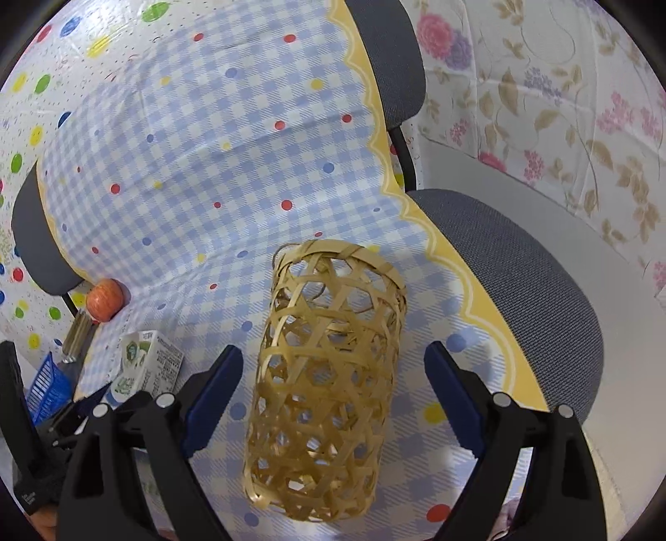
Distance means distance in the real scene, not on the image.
* **range the spot at <496, 111> to the spot at <393, 255>:** 36.9 cm.
* **the spot at <142, 254>–the woven bamboo basket @ <328, 375> distance:** 37.3 cm.
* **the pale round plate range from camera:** Not found.
* **spatial distance the spot at <327, 133> to the spot at <240, 294>:** 21.8 cm.
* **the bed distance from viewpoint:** Bed not found.
